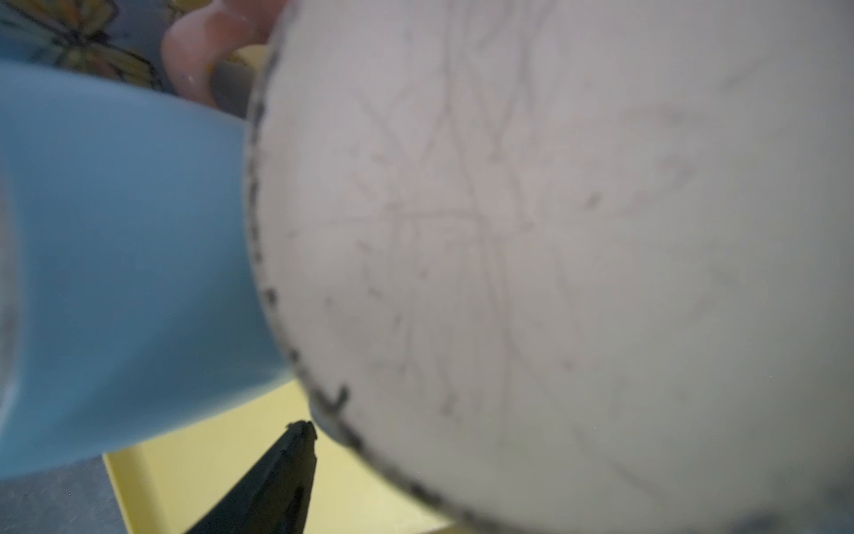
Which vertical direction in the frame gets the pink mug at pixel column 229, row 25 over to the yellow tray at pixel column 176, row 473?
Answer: down
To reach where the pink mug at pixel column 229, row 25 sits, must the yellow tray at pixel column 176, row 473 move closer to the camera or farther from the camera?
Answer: closer
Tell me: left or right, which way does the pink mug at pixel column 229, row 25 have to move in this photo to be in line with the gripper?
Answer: right
